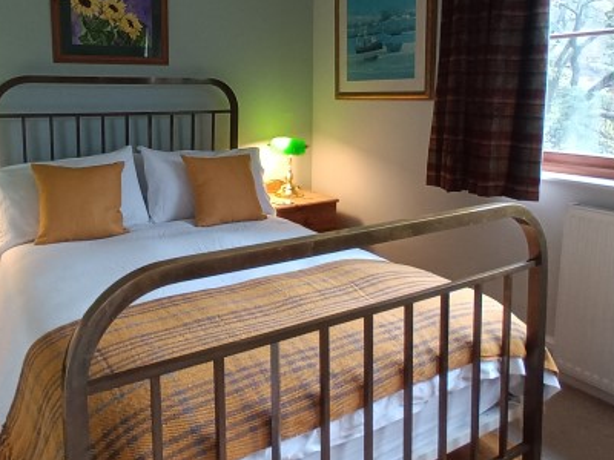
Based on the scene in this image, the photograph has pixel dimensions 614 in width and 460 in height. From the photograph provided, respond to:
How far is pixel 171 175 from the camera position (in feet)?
8.67

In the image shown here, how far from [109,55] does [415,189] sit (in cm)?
188

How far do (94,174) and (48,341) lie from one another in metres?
1.12

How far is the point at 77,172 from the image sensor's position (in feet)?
7.53

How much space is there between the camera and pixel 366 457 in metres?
1.38

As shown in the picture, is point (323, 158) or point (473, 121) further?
point (323, 158)

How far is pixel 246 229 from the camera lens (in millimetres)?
2514

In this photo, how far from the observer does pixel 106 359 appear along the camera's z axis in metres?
1.23

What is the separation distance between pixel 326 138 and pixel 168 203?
1.38 meters

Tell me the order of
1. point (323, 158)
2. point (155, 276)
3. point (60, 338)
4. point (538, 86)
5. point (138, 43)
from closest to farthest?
point (155, 276) → point (60, 338) → point (538, 86) → point (138, 43) → point (323, 158)

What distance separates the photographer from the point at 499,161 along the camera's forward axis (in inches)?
93.0

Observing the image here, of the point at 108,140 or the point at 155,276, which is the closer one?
the point at 155,276

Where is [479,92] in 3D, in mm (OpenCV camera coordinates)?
(757, -623, 2379)

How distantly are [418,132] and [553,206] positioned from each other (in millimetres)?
803

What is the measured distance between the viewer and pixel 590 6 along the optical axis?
7.63ft

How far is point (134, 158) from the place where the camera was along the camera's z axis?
273 cm

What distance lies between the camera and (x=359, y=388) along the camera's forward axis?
1375mm

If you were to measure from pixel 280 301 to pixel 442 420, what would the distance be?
1.74 ft

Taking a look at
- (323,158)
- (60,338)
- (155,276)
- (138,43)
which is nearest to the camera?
(155,276)

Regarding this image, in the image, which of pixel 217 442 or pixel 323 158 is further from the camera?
pixel 323 158

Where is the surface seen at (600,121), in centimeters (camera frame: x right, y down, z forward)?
(124, -48, 237)

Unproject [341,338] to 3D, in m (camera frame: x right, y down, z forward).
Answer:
(0.08, 0.28, 1.47)

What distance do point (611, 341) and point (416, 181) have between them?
1.16 meters
